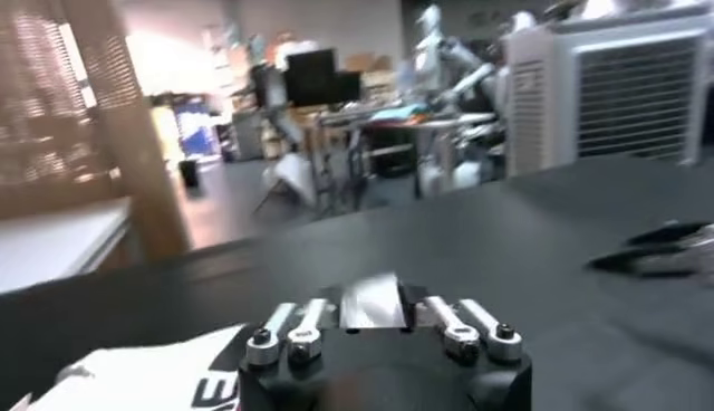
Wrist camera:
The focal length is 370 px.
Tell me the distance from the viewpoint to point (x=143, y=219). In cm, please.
about 109 centimeters
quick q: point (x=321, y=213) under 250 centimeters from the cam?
nope
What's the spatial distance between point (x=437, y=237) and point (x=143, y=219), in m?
about 0.93 meters
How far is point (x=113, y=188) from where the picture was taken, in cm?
about 117 centimeters
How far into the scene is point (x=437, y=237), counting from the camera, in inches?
about 21 inches
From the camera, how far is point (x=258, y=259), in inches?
about 21 inches
